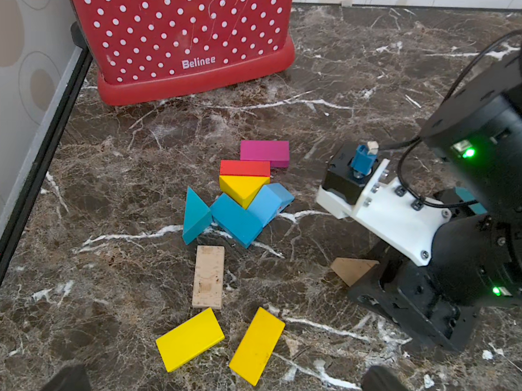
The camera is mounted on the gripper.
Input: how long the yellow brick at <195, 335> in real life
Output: 0.060 metres
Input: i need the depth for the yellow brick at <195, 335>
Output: 0.300 metres
